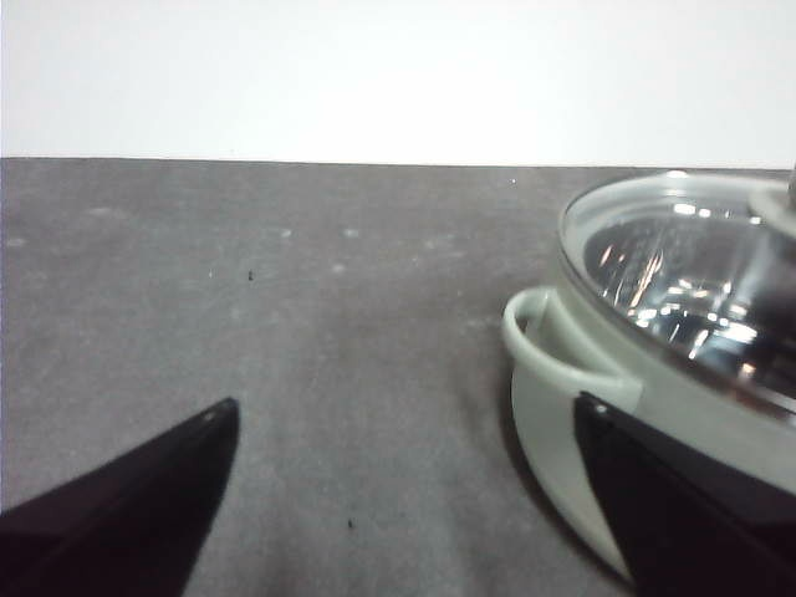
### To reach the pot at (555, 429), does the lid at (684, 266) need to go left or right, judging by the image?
Left.

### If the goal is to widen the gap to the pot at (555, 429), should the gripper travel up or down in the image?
Up.

